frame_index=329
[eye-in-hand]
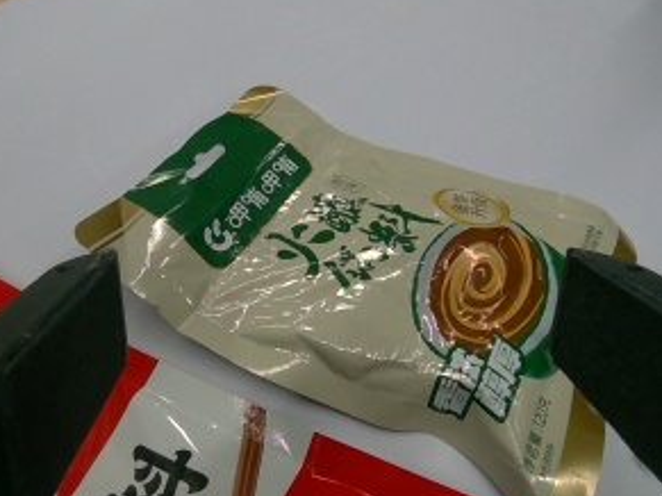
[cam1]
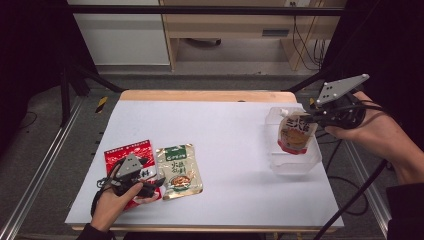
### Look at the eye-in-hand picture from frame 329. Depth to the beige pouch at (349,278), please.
about 7.0 inches

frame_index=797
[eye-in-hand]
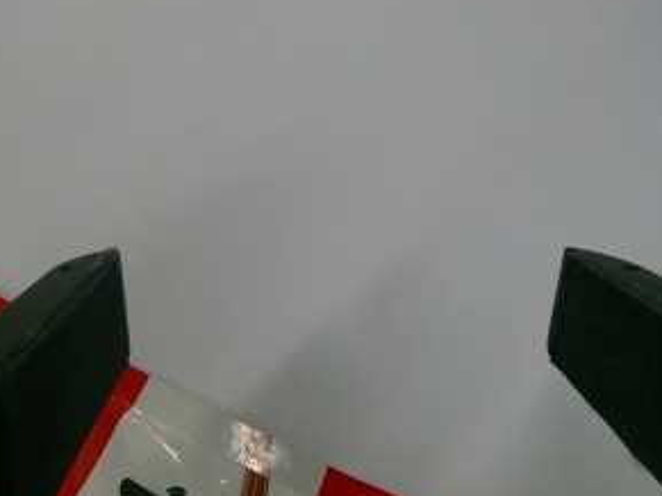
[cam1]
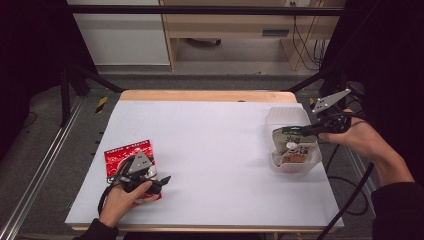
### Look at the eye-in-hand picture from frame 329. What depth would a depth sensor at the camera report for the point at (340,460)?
about 5.5 inches

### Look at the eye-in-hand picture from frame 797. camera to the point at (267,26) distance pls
about 9.8 inches

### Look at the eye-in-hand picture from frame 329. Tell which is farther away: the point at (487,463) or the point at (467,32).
the point at (467,32)

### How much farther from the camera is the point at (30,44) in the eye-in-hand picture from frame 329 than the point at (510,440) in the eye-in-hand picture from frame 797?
6.0 inches

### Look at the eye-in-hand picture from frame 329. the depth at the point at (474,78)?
about 10.7 inches

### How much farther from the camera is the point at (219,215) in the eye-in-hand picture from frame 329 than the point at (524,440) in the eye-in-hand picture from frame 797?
2.0 inches

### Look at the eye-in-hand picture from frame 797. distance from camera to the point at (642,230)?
about 7.0 inches

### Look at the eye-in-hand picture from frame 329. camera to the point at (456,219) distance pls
about 7.6 inches

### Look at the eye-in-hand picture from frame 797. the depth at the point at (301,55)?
about 9.2 inches

